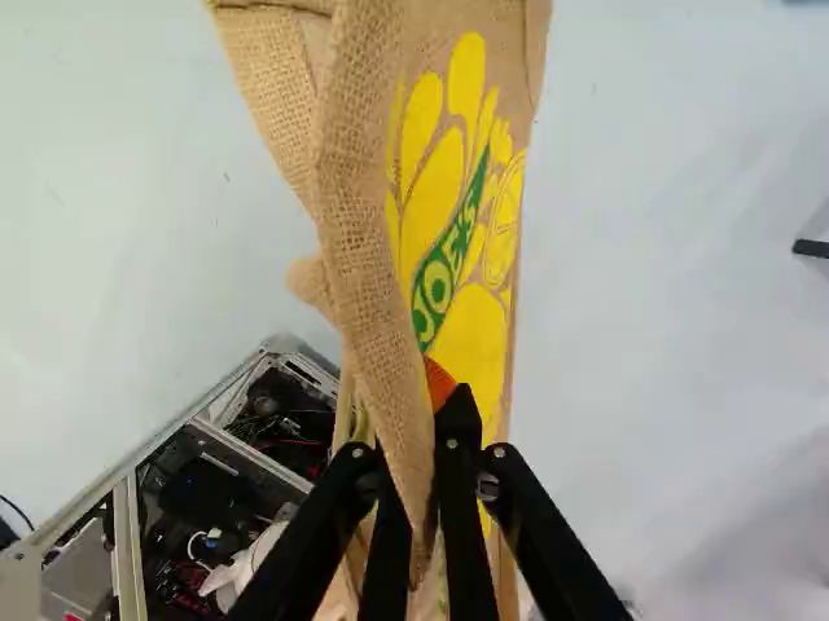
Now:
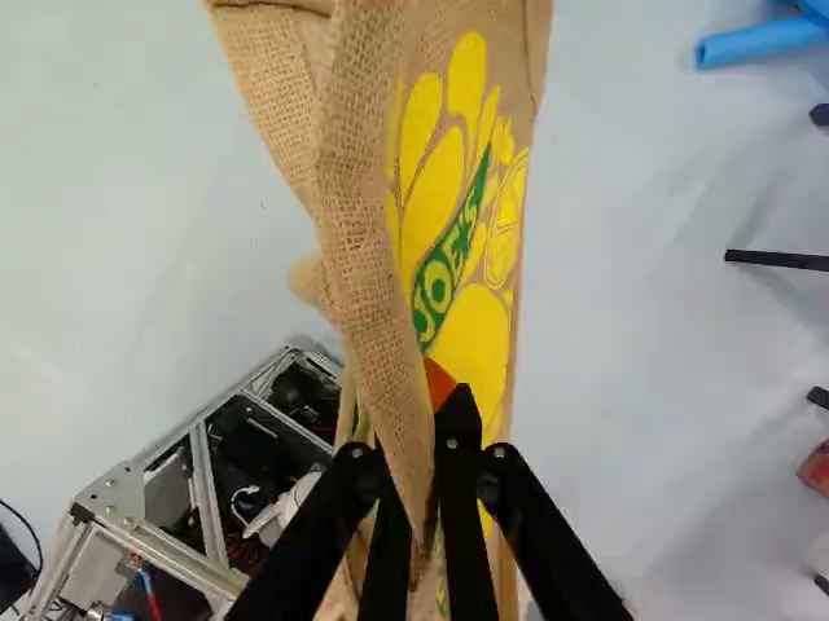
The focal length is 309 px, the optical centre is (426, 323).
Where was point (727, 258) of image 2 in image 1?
[796, 249]
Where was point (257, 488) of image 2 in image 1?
[218, 532]
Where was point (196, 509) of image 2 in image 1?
[115, 593]
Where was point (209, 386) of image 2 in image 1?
[185, 384]
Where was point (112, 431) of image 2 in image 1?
[90, 427]
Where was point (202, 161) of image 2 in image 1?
[156, 123]
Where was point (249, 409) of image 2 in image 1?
[202, 442]
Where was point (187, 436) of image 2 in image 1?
[111, 492]
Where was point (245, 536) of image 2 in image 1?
[201, 594]
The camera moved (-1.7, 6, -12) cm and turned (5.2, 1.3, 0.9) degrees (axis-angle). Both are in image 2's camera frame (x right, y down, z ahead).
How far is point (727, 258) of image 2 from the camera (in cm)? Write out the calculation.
Same point in image 1: (796, 249)
Lens distortion: too large to triangulate
Estimated depth: about 74.0 cm
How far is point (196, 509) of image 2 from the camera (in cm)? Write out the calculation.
Same point in image 1: (115, 593)
Lens distortion: too large to triangulate
Estimated depth: about 35.6 cm
